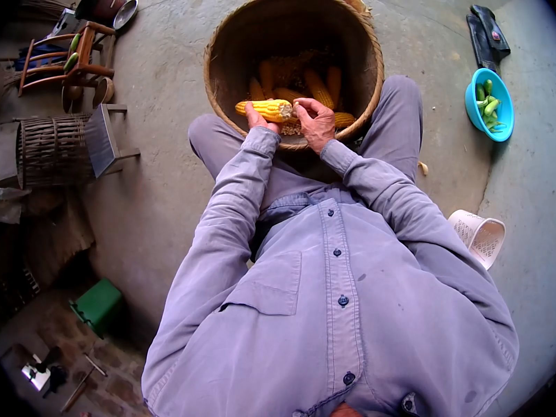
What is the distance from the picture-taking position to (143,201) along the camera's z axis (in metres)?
1.135

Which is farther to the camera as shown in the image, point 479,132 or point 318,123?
point 479,132

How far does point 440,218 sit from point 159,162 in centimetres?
120.7

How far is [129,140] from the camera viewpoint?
3.386ft

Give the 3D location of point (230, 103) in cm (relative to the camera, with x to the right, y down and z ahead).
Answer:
(-15.6, -33.6, 61.7)

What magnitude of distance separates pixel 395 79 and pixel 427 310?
0.469 m

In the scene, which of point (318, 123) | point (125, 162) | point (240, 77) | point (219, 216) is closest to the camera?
point (219, 216)

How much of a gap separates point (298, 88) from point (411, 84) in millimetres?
506

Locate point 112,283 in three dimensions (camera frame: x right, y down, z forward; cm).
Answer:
(-172.5, 81.2, 163.3)

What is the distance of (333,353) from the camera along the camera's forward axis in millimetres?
141

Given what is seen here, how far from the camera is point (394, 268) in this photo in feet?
0.674

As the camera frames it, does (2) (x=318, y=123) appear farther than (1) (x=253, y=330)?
Yes

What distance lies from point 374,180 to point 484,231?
3.241 feet

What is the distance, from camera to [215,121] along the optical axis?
465 millimetres

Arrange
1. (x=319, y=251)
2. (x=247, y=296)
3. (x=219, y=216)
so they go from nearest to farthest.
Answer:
(x=247, y=296) < (x=319, y=251) < (x=219, y=216)

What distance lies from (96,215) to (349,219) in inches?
74.72

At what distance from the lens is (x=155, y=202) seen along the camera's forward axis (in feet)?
3.673

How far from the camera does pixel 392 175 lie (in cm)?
36.0

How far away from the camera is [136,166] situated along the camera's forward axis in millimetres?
1061

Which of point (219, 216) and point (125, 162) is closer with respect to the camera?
point (219, 216)

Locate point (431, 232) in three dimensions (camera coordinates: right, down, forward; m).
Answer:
(0.237, 0.041, 0.267)

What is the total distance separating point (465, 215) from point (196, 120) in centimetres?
118.3

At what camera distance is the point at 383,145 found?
0.436 meters
